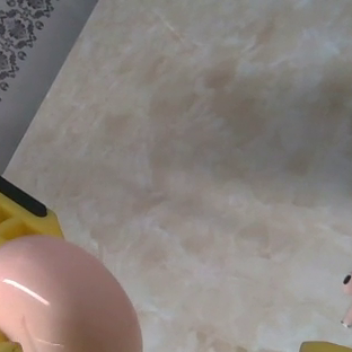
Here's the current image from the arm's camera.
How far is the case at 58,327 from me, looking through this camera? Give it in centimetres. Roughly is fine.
9 cm.

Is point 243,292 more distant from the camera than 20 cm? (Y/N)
Y.

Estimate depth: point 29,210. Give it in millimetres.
146 mm.

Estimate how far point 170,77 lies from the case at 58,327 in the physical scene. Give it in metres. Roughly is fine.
0.43 m.

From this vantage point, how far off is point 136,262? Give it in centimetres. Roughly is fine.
40 cm.

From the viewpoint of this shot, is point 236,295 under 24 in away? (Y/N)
Y.

